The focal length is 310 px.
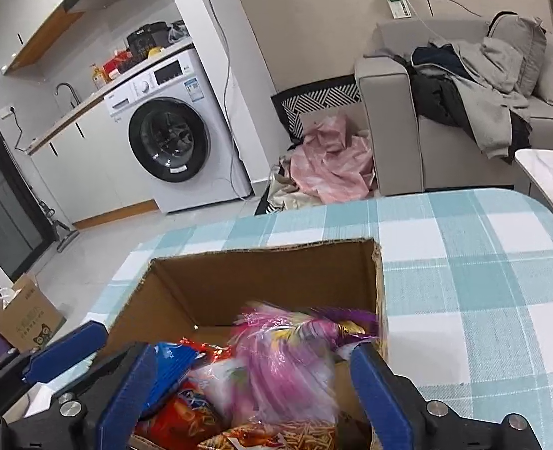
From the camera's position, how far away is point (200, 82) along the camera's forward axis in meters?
1.31

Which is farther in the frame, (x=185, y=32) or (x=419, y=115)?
(x=185, y=32)

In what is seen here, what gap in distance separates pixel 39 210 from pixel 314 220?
2.67 meters

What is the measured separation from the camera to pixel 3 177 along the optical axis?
1744 mm

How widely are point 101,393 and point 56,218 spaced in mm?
2867

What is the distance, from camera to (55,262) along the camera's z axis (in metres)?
2.00

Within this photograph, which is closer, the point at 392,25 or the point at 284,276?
the point at 284,276

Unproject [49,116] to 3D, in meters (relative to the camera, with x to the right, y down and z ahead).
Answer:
(-1.981, -1.071, 2.086)

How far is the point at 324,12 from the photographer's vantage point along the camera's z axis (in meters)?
1.45

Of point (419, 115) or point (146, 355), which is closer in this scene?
point (146, 355)

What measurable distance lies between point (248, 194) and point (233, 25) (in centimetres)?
93.4

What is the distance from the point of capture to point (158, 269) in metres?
0.26

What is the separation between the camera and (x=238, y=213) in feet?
5.17

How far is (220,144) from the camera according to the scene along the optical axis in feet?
4.92

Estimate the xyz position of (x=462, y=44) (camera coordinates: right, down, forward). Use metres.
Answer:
(0.869, -0.875, 1.057)

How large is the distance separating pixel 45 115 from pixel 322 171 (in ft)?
7.97

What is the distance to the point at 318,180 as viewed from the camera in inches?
56.20

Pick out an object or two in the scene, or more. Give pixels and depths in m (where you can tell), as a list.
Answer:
- open cardboard box (270, 268): 0.232 m
- purple snack bag (290, 363)
